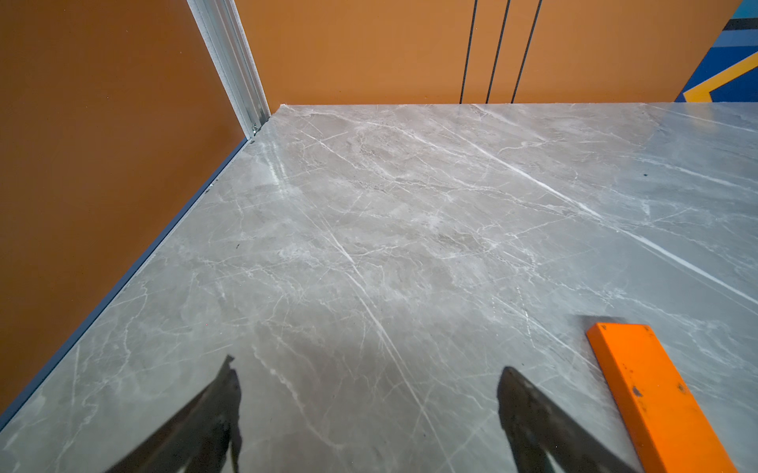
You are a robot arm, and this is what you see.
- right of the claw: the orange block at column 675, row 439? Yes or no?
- yes
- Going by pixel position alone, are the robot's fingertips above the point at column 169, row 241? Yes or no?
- no
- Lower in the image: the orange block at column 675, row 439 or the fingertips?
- the orange block at column 675, row 439
